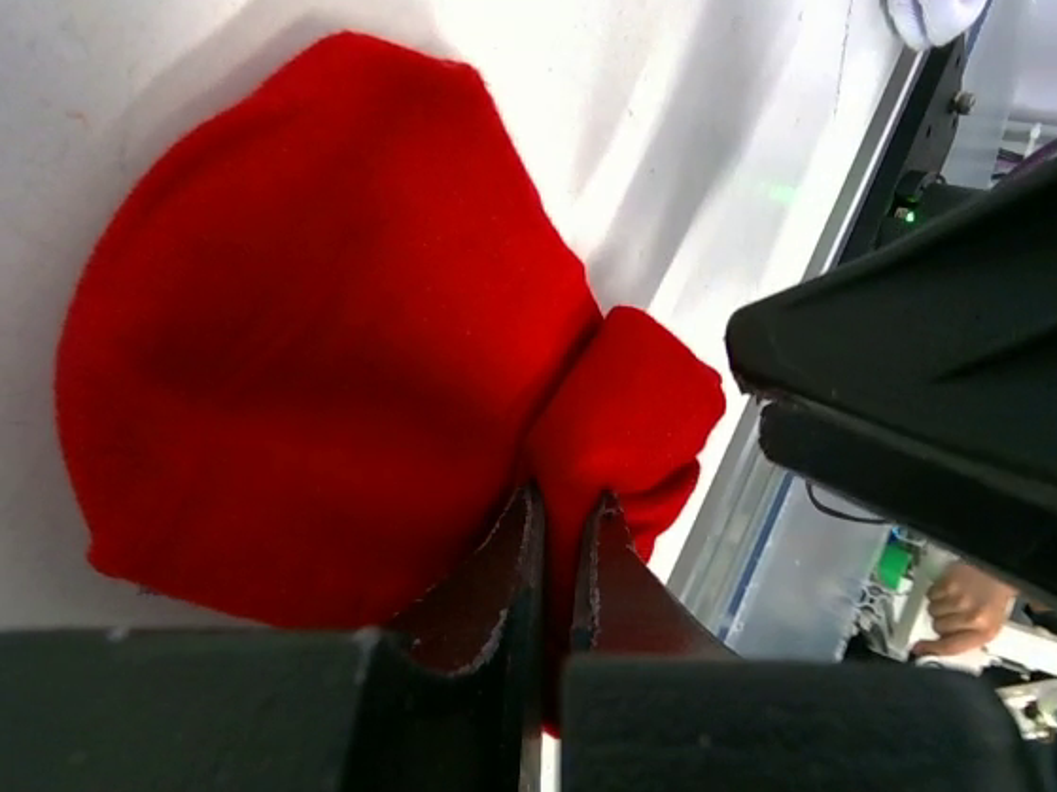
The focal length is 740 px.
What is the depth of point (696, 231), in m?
0.20
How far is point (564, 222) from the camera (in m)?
0.15
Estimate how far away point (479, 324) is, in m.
0.12
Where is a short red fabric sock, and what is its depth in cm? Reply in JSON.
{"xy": [333, 310], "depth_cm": 9.6}
